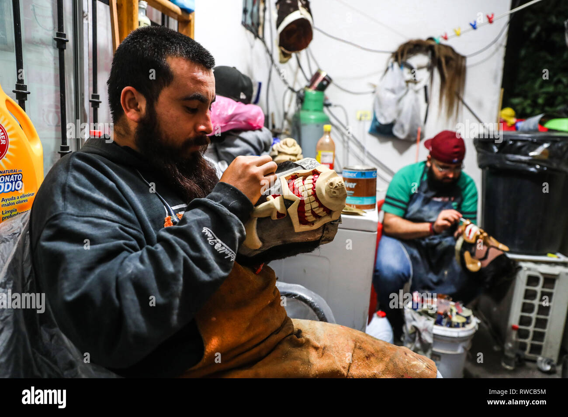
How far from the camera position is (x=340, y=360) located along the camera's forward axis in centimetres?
94

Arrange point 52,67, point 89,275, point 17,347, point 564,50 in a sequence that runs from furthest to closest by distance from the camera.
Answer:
point 564,50 → point 52,67 → point 17,347 → point 89,275

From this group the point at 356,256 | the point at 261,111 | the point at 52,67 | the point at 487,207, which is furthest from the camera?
the point at 487,207

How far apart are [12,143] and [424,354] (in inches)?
69.4

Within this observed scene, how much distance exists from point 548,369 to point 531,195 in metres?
0.94

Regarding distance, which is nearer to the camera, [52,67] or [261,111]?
[52,67]

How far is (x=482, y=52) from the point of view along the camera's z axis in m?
3.08

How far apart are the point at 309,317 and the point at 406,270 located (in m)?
0.91

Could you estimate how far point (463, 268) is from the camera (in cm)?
211

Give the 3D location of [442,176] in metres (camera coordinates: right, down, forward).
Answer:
(0.92, -0.18, 2.20)

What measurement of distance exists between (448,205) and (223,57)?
1558mm

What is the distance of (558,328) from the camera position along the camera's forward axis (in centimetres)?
205

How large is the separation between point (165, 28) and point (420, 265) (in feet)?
5.96

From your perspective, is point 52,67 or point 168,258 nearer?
point 168,258

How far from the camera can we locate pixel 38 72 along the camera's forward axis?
1101 millimetres

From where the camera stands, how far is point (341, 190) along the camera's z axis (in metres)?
0.77

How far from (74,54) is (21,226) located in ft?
2.16

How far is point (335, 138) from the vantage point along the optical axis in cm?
334

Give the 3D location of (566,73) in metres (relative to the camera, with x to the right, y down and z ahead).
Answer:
(2.34, -1.13, 3.13)

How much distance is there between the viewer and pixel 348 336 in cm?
104

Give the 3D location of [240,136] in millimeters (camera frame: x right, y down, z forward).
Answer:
(-200, -335, 1756)

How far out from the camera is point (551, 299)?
6.66 ft
